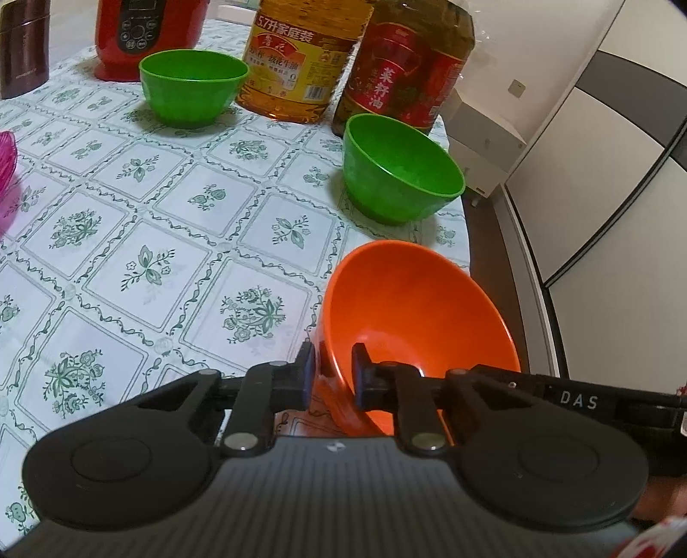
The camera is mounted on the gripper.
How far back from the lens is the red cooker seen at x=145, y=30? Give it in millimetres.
Roughly 323 millimetres.
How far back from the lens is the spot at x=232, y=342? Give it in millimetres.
Roughly 204 millimetres.
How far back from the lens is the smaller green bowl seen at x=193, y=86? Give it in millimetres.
Roughly 285 millimetres.
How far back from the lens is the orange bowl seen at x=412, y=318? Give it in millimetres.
Roughly 230 millimetres.
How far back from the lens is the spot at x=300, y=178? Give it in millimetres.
Roughly 351 millimetres.
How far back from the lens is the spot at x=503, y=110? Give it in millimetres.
Roughly 1500 millimetres.
